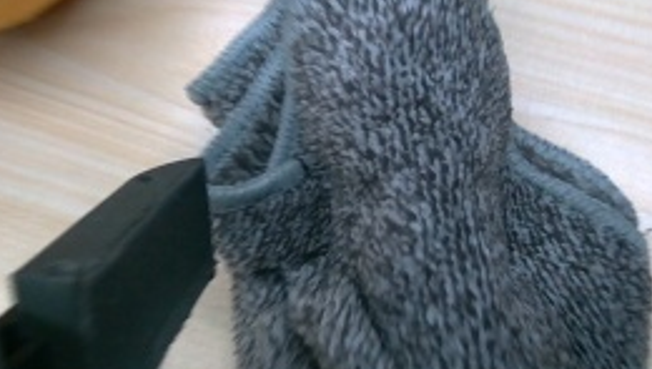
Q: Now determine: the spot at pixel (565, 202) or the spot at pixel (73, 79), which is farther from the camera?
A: The spot at pixel (73, 79).
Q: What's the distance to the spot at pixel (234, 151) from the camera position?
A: 5.2 inches.
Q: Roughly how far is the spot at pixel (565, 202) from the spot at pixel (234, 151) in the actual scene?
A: 2.9 inches.
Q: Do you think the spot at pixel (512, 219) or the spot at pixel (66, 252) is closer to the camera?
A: The spot at pixel (66, 252).
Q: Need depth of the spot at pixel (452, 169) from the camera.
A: 3.5 inches.
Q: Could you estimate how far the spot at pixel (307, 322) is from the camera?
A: 3.7 inches.
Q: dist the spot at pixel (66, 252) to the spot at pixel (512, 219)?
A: 3.1 inches.
